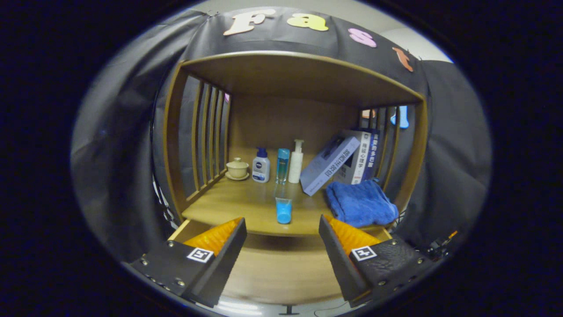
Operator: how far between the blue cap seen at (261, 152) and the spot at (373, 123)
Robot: Around 43.3 centimetres
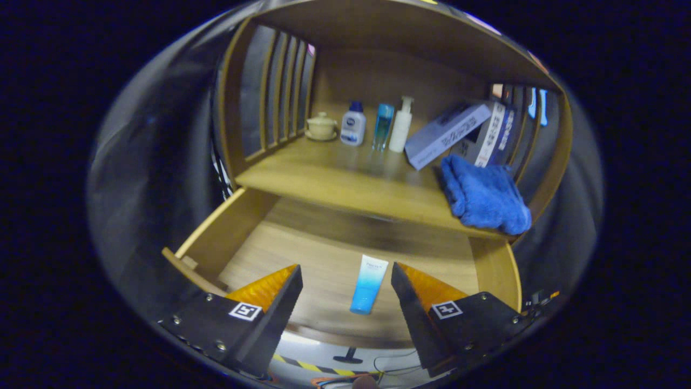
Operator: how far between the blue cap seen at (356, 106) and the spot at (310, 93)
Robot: Around 16.1 centimetres
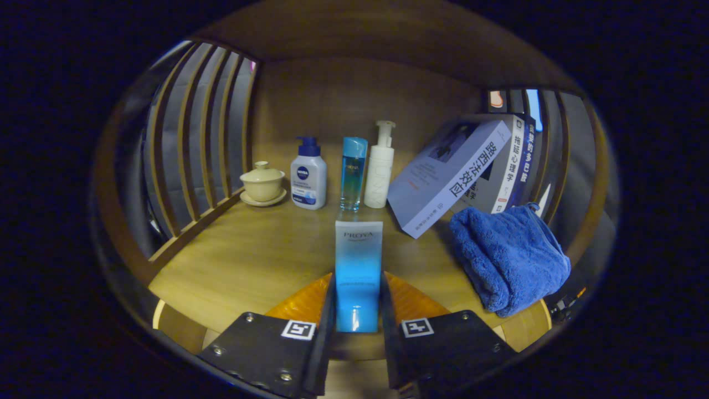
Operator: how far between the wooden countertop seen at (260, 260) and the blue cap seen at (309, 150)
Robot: Around 19.6 centimetres
